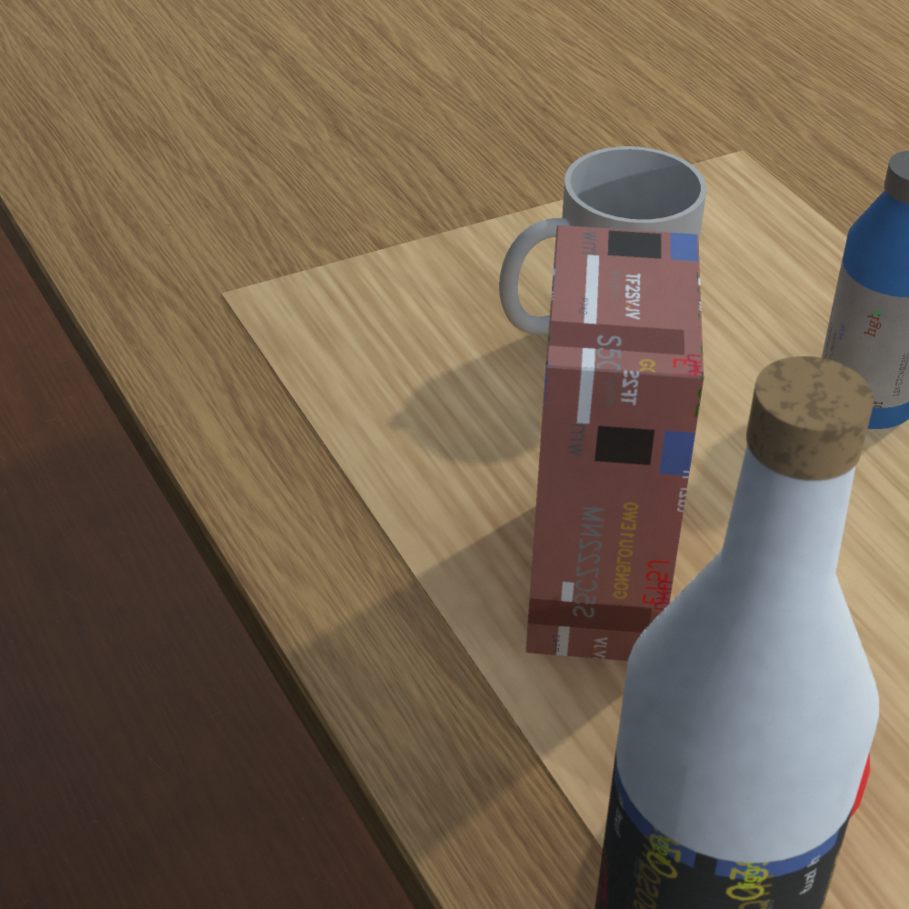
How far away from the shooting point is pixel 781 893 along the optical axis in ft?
1.650

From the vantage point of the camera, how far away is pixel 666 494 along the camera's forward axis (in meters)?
0.676

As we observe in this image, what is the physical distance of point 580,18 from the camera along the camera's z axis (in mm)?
1224

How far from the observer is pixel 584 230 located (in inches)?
27.88

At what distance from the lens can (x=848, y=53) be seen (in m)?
1.191

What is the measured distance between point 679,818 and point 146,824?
1235mm

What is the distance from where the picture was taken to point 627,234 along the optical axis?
27.82 inches

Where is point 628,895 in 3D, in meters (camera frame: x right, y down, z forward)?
(0.057, 0.143, 0.531)

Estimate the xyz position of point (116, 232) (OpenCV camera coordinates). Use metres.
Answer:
(-0.207, -0.136, 1.001)

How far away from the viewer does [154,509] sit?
6.479ft

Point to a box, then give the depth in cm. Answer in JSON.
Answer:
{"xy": [614, 436], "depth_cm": 65.8}

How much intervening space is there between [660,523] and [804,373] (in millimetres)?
268

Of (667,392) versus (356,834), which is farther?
(356,834)

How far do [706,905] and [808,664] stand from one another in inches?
3.90

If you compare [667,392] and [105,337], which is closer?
[667,392]

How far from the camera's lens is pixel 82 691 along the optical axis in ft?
5.778

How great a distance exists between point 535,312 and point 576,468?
288 millimetres

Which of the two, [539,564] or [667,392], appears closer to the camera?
[667,392]
